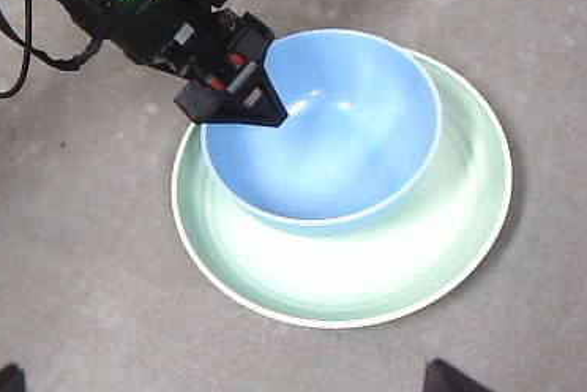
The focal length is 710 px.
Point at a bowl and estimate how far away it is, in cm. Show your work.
Location: (330, 130)
Endpoints: (258, 215), (399, 47)
Apparent span = √((399 − 258)² + (215 − 47)²) = 219 px
True span ≈ 13.1 cm
Distance from the camera = focal length × true span ÷ apparent span = 710 × 13.1 ÷ 219 = 42.5 cm
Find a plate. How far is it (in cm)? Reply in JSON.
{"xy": [370, 272], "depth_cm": 41.6}
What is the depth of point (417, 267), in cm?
40.9
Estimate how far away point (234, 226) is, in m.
0.45
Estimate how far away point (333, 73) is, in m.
0.46
